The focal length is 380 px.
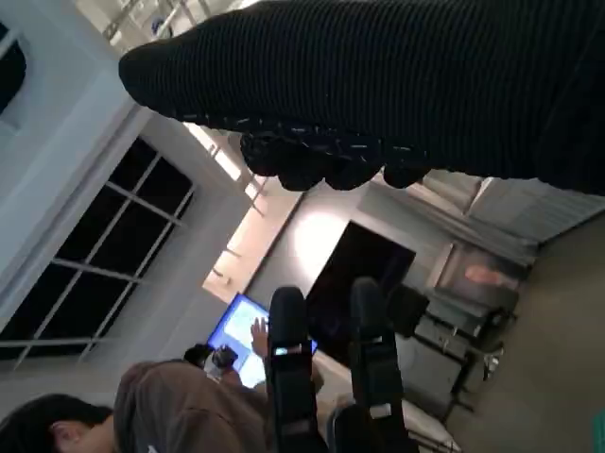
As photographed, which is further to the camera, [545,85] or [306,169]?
[306,169]

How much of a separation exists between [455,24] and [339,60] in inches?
0.71

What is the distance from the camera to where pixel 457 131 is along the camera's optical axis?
6.0 centimetres

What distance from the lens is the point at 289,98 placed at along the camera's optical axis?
68 mm

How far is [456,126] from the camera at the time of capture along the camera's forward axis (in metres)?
0.060

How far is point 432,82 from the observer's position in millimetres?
59

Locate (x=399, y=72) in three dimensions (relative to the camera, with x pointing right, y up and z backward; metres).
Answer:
(0.016, 0.024, -0.060)

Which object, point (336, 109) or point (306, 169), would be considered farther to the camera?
point (306, 169)

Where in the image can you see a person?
[161, 419]

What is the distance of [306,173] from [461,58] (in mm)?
69

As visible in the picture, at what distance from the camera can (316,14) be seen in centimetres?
6.5

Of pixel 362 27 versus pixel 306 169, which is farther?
pixel 306 169

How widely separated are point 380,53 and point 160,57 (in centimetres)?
4.7

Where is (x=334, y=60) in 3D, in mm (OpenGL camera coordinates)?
(5, 27, -63)

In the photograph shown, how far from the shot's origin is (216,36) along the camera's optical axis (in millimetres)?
73

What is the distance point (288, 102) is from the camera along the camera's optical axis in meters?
0.069

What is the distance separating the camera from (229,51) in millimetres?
71
